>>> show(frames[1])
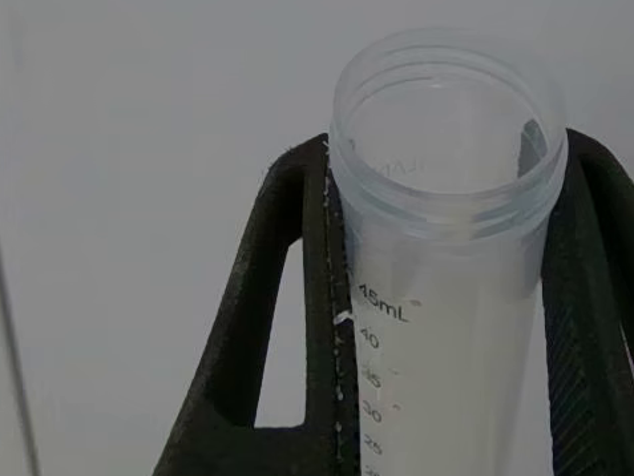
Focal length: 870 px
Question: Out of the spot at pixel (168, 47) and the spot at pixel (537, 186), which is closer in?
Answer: spot at pixel (537, 186)

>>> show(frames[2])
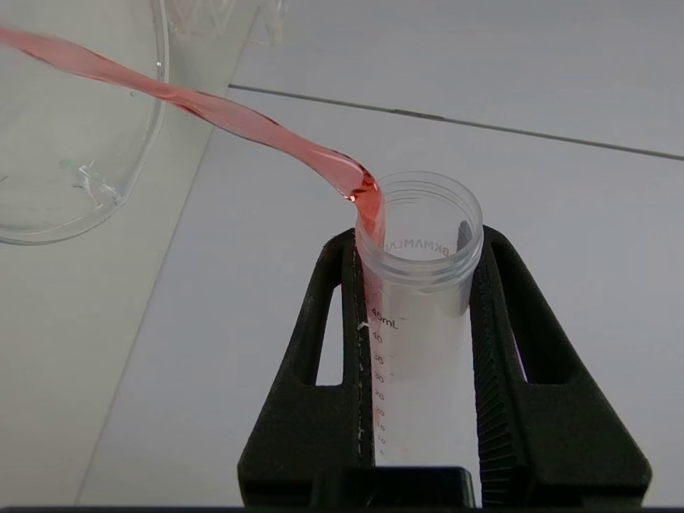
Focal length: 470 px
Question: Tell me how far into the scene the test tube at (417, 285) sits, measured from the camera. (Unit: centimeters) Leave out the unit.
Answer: 14.3

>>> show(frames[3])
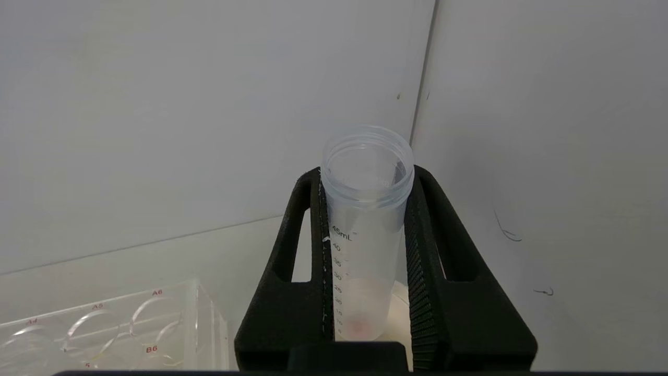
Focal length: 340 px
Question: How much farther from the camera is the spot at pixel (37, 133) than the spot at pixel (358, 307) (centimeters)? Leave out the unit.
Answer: 3.6

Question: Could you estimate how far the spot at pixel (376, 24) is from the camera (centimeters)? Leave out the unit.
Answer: 23.9

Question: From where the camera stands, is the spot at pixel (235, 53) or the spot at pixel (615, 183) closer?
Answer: spot at pixel (615, 183)

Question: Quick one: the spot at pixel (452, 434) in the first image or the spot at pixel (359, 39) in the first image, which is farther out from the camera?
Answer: spot at pixel (359, 39) in the first image

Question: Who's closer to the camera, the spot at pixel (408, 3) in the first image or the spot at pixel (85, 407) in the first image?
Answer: spot at pixel (408, 3) in the first image

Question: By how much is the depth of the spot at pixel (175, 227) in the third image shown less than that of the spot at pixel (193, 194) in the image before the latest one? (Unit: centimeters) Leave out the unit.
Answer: 6.2

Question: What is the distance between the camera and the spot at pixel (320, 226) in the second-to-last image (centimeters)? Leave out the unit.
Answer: 36.9

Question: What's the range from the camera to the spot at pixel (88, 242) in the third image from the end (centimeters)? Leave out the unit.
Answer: 32.4

